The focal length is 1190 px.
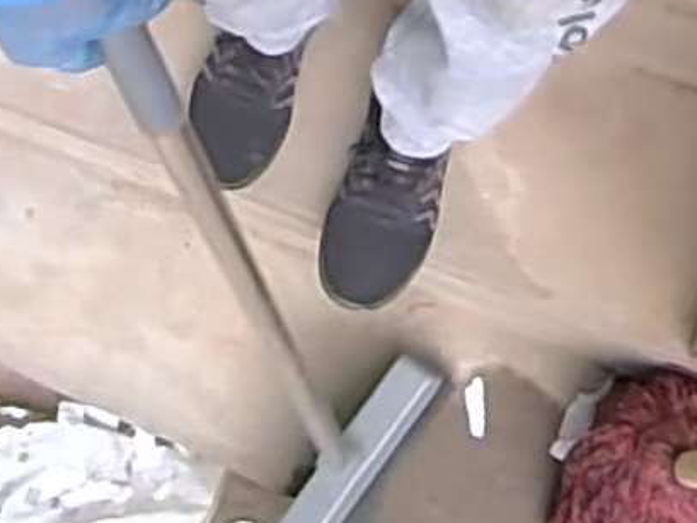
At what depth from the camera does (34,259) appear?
51.56 inches

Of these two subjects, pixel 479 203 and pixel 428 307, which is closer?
pixel 479 203

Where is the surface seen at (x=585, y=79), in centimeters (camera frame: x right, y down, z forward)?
(22.9, -17.9, 119.0)

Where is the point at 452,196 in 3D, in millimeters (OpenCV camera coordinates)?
(95, -61, 1126)

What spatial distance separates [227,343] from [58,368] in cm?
19.0

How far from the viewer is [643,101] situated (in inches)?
46.48

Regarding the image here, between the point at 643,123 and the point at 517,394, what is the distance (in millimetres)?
332

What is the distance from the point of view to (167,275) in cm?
132.0

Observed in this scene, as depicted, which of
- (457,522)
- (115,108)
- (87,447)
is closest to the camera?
(115,108)

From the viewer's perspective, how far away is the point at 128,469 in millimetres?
1417

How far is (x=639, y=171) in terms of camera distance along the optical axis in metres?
1.148

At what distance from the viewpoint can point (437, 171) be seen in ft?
3.542

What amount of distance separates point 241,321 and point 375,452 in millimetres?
226

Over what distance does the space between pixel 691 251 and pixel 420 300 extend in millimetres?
307

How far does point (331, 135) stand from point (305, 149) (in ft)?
0.097

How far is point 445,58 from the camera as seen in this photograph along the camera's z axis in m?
0.849

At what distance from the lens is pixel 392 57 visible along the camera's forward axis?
3.169 feet

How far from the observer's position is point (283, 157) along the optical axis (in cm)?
115.7

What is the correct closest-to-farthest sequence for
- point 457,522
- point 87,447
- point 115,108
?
point 115,108 → point 457,522 → point 87,447

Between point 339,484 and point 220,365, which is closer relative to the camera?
point 339,484

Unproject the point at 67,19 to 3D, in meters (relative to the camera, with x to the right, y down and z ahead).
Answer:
(-0.112, -0.097, 0.461)

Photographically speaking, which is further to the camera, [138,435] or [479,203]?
[138,435]

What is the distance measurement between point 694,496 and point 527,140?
35.6 cm
